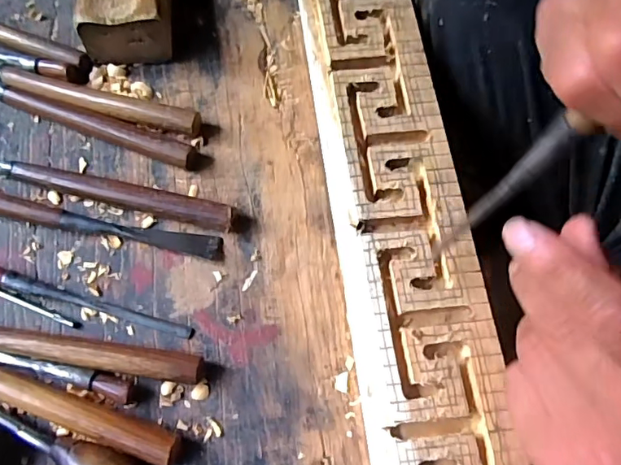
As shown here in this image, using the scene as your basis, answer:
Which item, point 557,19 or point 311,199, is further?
point 311,199

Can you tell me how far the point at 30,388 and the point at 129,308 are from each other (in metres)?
0.073

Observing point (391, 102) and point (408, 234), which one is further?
point (391, 102)

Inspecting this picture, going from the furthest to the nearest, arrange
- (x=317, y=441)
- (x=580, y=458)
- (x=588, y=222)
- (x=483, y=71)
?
(x=483, y=71), (x=317, y=441), (x=588, y=222), (x=580, y=458)

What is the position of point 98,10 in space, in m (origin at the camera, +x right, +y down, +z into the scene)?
(-0.150, -0.158, 0.348)

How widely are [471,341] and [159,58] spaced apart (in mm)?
300

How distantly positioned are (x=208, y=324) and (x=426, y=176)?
17.2 cm

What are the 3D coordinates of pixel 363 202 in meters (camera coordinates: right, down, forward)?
(0.034, -0.019, 0.323)

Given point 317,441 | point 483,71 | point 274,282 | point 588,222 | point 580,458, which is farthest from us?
point 483,71

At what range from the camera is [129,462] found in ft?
0.908

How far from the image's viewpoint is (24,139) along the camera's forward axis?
0.361 metres

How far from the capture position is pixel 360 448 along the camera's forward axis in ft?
0.987

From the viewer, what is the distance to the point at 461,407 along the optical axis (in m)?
0.285

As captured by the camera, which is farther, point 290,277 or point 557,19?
point 290,277

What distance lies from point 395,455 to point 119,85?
31.9 cm

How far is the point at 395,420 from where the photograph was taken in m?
0.280

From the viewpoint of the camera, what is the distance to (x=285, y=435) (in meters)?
0.301

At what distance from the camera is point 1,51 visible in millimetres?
377

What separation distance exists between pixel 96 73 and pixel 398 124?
0.756 ft

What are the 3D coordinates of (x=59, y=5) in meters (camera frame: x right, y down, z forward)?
(-0.210, -0.190, 0.406)

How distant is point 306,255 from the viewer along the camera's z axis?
1.116 ft

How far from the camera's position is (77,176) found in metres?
0.338

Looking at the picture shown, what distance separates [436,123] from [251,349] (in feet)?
0.640
